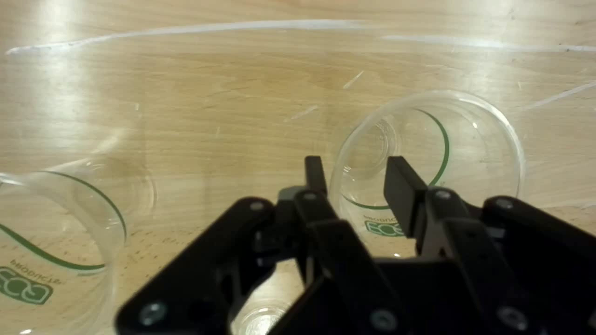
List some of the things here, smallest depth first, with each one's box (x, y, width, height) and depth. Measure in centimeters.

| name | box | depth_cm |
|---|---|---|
| clear plastic cup | [0, 157, 155, 178] | 25.4 |
| clear plastic cup | [329, 91, 196, 166] | 27.1 |
| clear plastic cup | [230, 260, 74, 75] | 29.2 |

